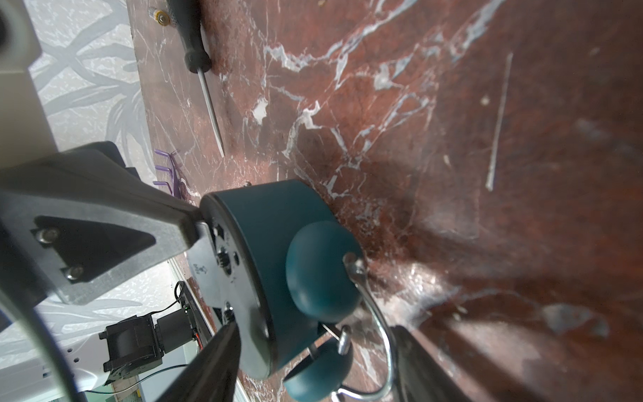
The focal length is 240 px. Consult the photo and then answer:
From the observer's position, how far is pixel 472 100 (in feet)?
0.240

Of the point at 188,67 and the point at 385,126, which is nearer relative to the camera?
the point at 385,126

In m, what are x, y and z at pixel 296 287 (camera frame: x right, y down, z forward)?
(-0.009, 0.028, 0.083)

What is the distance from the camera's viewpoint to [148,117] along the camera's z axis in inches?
20.07

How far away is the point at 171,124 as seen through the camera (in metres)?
0.361

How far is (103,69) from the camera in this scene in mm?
518

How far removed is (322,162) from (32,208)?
0.417 ft

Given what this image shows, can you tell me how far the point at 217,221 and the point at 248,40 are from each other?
0.122 meters

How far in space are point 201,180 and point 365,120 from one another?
258 mm

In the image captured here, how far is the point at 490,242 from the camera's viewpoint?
7.7cm

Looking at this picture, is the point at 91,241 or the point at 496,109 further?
the point at 91,241

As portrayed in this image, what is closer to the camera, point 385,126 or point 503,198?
point 503,198

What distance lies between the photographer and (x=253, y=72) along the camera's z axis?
159 millimetres

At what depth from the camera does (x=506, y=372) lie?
0.265 feet

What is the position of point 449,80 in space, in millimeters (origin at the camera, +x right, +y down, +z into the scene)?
(40, -36, 76)

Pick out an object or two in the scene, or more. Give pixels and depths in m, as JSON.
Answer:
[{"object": "screwdriver", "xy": [199, 55], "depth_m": 0.198}]

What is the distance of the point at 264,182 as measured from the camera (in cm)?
17.7

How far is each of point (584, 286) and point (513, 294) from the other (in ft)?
0.051
